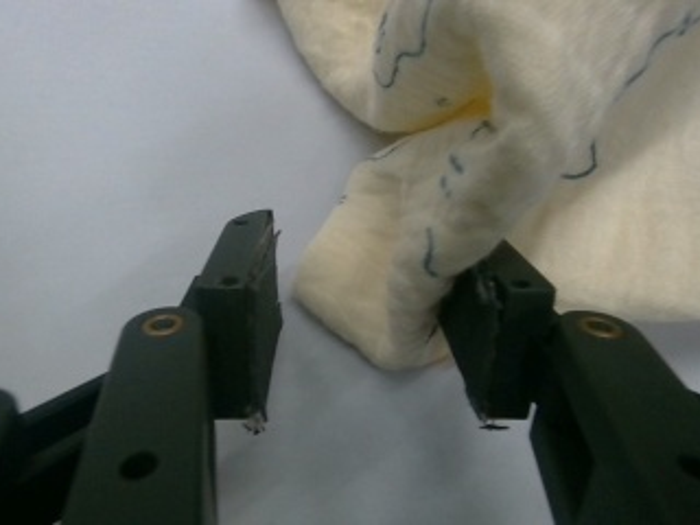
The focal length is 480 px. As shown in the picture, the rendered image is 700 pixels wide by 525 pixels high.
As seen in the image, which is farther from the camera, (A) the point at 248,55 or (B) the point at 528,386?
(A) the point at 248,55

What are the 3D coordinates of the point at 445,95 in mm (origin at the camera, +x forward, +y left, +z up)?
(88, -17, 31)

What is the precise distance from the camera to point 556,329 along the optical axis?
7.5 centimetres

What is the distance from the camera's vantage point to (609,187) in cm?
12.2

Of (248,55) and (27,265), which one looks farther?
(248,55)

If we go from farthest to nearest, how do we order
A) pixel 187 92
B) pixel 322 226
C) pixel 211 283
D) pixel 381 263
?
pixel 187 92 → pixel 322 226 → pixel 381 263 → pixel 211 283

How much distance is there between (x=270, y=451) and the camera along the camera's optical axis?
0.345 feet

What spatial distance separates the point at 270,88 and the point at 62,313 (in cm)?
8.8

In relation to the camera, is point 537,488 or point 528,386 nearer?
point 528,386

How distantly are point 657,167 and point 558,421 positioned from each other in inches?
3.39

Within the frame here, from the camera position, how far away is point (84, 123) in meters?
0.136

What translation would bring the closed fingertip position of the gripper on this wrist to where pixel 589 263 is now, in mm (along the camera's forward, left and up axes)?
(1, -52, 2)

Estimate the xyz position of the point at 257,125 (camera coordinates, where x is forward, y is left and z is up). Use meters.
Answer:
(0.141, 0.028, 0.041)

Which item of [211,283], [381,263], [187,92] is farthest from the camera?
[187,92]

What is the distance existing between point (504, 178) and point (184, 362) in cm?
5.3

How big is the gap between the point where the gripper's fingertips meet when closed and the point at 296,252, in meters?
0.022

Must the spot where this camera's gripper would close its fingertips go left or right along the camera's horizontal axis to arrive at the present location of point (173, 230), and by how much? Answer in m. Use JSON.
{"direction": "left", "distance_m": 0.051}

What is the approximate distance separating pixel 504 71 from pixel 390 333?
0.053 metres

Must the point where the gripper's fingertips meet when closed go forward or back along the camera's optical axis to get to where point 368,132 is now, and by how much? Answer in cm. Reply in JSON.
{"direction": "forward", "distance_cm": 3.2}

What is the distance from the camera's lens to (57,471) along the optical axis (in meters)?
0.060

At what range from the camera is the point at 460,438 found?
111 millimetres

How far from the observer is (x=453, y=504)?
10.4cm

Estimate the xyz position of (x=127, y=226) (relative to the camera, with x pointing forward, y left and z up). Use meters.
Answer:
(0.124, 0.060, 0.010)

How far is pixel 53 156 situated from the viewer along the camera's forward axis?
13.0 cm

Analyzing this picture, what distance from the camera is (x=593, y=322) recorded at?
0.076 m

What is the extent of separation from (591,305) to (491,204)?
2.04 inches

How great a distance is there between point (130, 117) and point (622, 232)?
0.137 meters
